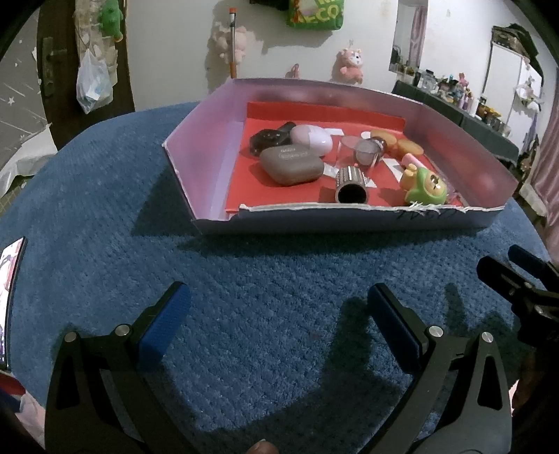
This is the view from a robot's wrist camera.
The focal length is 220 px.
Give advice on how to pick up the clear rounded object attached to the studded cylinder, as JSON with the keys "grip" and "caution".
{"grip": "close the fingers gently around the studded cylinder", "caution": "avoid squeezing the clear part, as it may be fragile"}
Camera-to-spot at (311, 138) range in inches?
Around 8.1 in.
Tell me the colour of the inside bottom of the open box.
The inside bottom of the box is red.
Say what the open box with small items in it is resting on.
A dark blue cloth-like surface
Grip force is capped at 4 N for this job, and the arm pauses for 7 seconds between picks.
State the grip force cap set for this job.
The grip force is capped at 4 N.
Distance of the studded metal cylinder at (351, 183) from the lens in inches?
That's 5.8 in.
